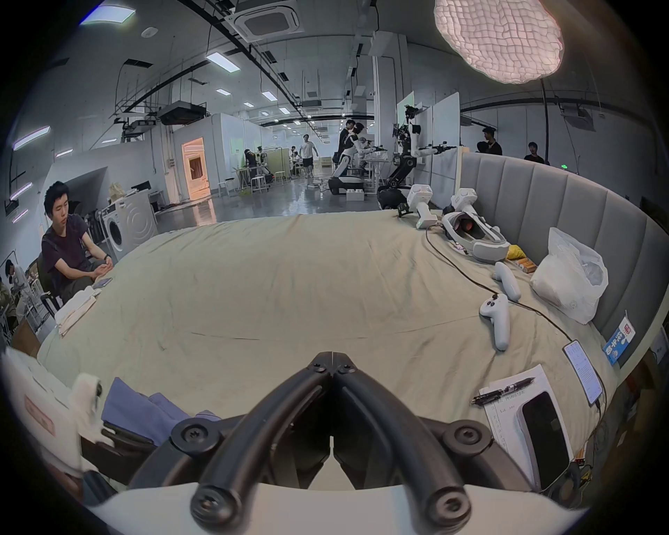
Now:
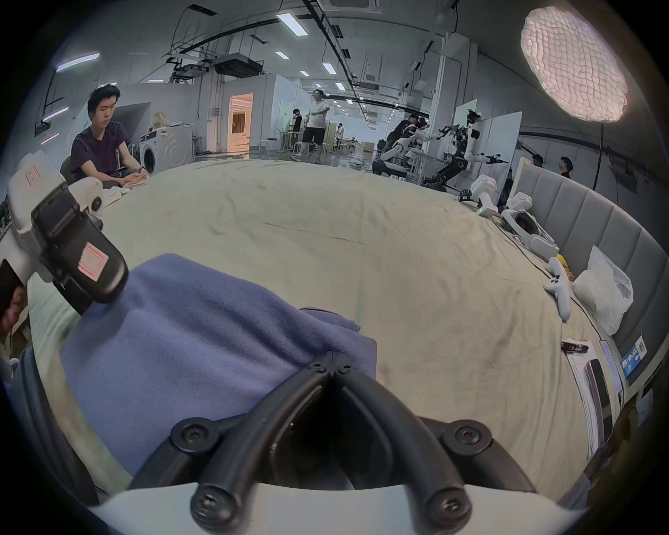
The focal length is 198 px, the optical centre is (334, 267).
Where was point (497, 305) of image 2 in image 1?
[381, 376]
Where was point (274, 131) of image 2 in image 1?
[230, 170]
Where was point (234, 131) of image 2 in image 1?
[194, 176]
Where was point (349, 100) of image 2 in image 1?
[297, 121]
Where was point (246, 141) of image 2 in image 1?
[206, 185]
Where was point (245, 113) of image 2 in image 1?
[200, 157]
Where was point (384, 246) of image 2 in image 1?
[275, 337]
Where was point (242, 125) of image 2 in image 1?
[200, 169]
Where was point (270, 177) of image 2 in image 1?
[206, 258]
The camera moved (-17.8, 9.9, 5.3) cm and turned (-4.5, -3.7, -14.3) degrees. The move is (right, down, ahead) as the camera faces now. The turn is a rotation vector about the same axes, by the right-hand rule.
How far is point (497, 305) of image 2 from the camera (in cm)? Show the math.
Same point in image 1: (381, 376)
Lens distortion: too large to triangulate
Depth ≈ 20.7 cm
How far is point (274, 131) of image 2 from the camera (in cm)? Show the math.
Same point in image 1: (230, 170)
Lens distortion: too large to triangulate
Depth ≈ 531.0 cm
